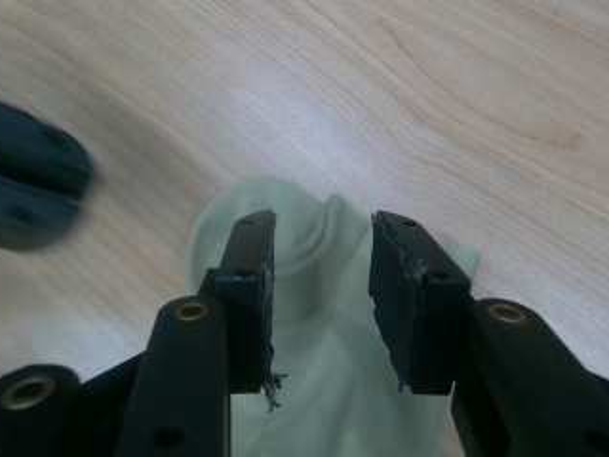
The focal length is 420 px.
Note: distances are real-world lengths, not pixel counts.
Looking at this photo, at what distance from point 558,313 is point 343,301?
75 millimetres

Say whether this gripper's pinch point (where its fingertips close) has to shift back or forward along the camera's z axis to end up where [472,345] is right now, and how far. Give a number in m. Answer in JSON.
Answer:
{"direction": "back", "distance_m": 0.043}

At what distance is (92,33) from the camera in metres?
0.190

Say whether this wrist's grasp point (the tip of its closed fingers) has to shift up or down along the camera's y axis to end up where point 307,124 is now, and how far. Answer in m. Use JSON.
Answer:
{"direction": "up", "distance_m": 0.050}

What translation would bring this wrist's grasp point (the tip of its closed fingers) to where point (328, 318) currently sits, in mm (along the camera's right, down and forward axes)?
(5, 24, 28)

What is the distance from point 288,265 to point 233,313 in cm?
7.5

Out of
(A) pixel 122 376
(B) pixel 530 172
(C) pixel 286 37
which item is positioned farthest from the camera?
(C) pixel 286 37

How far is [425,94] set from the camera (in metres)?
0.176

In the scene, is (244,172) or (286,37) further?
(286,37)

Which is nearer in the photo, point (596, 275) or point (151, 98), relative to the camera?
point (596, 275)

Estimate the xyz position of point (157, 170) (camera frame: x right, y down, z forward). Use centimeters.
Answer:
(-6.1, -2.4, 16.7)

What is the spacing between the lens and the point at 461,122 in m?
0.172

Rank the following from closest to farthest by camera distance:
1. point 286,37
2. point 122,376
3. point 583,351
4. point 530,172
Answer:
point 122,376 → point 583,351 → point 530,172 → point 286,37

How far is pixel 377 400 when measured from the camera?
0.404 ft

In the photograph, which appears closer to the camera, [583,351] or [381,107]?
[583,351]

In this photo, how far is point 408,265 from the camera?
7.9 centimetres

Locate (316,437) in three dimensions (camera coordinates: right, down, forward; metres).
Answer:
(0.004, 0.061, 0.122)

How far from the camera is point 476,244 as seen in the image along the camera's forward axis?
0.156 m

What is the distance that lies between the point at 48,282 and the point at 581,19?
0.250 metres

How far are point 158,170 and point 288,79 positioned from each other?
68mm

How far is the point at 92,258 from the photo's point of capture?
15.6 cm

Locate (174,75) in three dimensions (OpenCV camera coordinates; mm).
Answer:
(-58, -69, 182)

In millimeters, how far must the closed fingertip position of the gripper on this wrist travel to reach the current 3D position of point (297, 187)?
55

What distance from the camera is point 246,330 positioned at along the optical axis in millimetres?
73

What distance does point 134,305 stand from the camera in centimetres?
15.0

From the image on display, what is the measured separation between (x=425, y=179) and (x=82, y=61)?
162 mm

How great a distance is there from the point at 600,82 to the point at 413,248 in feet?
0.505
